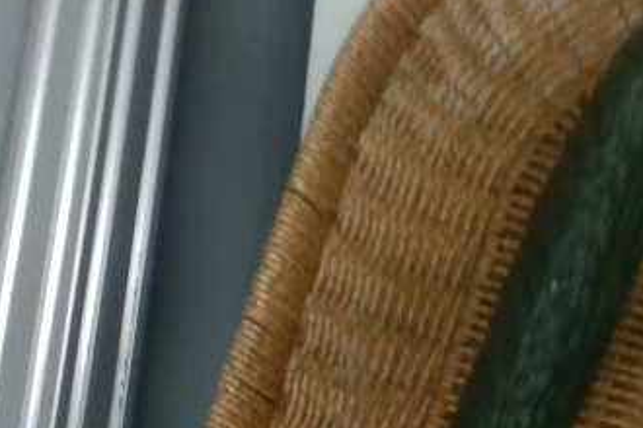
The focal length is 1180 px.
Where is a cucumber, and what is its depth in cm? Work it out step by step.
Position in the image: (597, 211)
Edges: (501, 293), (610, 336)
Size in the image = sqrt((610 - 501)^2 + (336 - 293)^2) = 117 px
True size: about 3.6 cm
Depth = focal length * true size / size in the image = 1180 * 3.6 / 117 = 36.3 cm
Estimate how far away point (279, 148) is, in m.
0.810
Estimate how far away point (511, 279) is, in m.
0.365
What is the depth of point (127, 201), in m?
0.665
